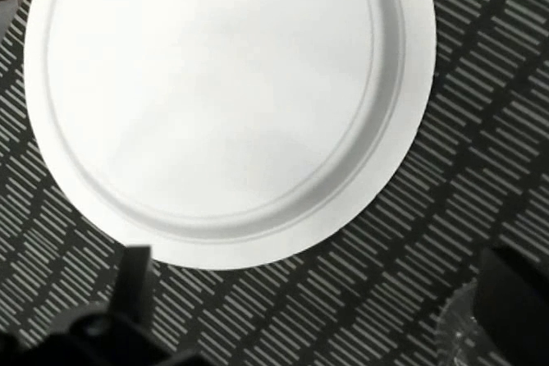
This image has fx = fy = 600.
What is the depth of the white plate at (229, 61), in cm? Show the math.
Real size: about 25.6 cm
Opposite edges: (25, 85), (430, 85)
Size in the image = 430 - 25 = 405 px
Distance from the camera = focal length * real size / size in the image = 600 * 25.6 / 405 = 37.9 cm
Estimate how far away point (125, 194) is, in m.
0.388
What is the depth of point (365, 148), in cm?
34.0
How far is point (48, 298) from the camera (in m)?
0.413
